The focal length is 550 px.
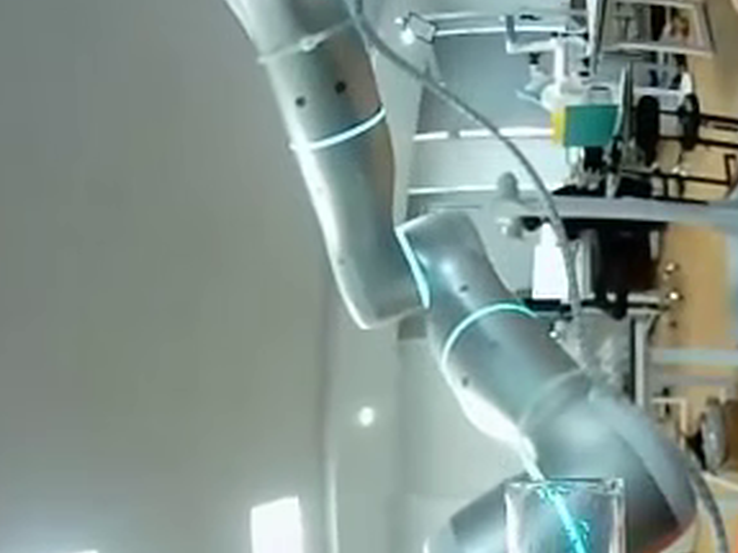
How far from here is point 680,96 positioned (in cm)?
341.0

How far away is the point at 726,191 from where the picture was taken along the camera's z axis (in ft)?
8.387

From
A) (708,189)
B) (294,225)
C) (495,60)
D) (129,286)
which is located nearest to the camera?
(129,286)

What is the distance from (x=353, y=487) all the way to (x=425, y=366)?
5.551 ft

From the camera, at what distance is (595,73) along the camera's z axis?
3.610 m

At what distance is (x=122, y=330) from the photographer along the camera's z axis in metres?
2.105

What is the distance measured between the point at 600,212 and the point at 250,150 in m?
1.977

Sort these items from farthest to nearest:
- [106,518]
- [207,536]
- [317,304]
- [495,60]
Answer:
[495,60], [317,304], [207,536], [106,518]

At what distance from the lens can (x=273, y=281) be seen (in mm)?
3418

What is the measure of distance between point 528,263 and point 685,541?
3.227 meters

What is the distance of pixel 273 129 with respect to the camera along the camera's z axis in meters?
3.385

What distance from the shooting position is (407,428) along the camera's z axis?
17.245 ft

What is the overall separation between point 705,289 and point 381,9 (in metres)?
3.896

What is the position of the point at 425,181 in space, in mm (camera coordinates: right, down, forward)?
(575, -1066, 6098)

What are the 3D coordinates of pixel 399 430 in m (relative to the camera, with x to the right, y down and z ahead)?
(0.289, 1.515, 5.274)

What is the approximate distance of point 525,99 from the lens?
18.873 ft

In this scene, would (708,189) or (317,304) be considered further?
(317,304)

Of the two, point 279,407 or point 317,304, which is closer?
point 279,407

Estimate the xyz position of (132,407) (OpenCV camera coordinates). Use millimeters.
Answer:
(-1016, 445, 2101)

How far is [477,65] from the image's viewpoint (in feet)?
20.636

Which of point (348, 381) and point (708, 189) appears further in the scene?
point (348, 381)

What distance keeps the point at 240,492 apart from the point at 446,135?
4.524m

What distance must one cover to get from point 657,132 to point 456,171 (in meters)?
3.709
